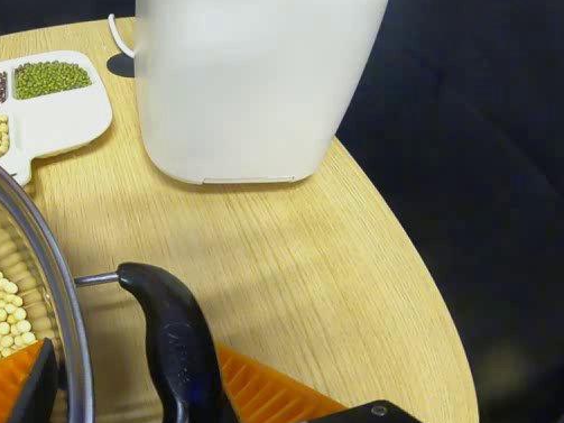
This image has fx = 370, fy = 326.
Prompt: Let me know the depth of the spot at x=282, y=292. Measure in inches. Digits only.
Response: 7.5

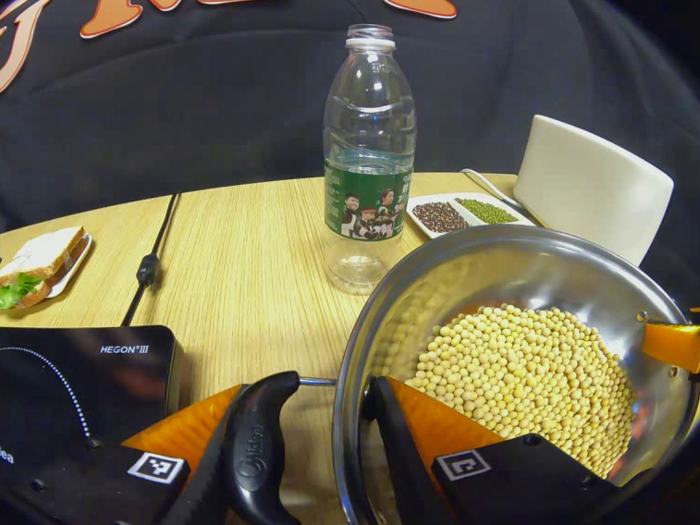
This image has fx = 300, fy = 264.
Prompt: Let me know the depth of the wooden tabletop at x=251, y=264. Measure in inches. Digits only.
Response: 10.7

